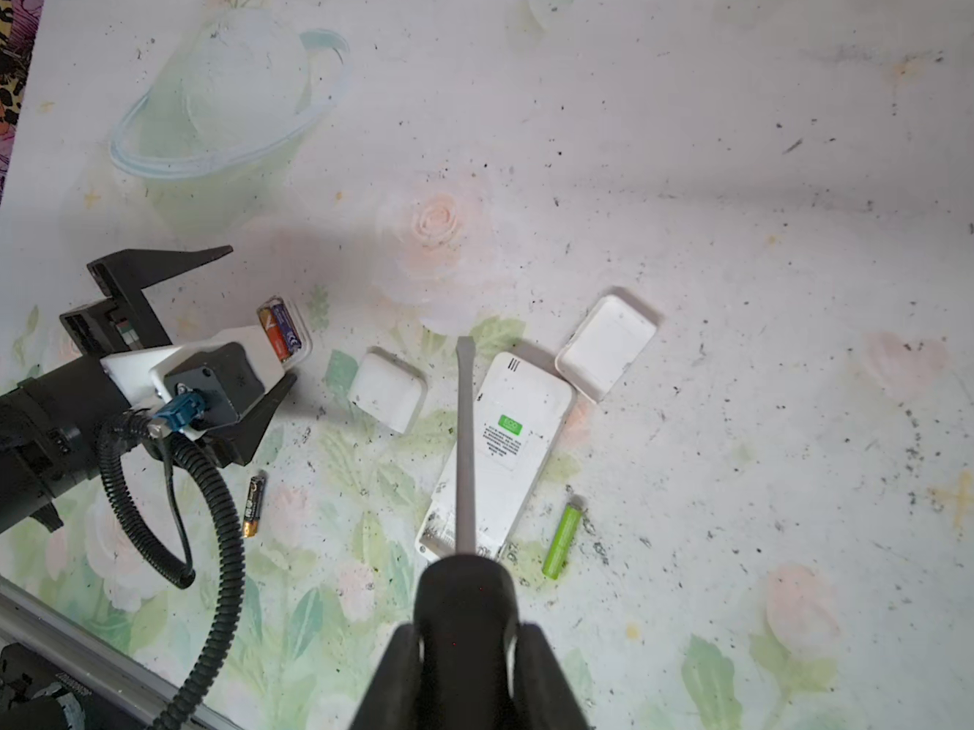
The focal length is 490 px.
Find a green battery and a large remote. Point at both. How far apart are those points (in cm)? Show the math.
Green battery: pixel (563, 541), depth ≈ 29.5 cm
Large remote: pixel (508, 438), depth ≈ 30.3 cm
Offset across the image ≈ 6.5 cm
Depth offset = 30.3 − 29.5 = 0.8 cm
Straight-line distance = √(offset across the image² + depth offset²) = √(6.5² + 0.8²) = 6.5 cm
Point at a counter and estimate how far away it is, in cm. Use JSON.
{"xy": [805, 133], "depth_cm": 27.6}
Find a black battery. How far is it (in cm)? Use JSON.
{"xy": [254, 504], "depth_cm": 37.9}
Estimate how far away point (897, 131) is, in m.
0.26
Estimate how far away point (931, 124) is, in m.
0.26
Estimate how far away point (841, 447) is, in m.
0.26
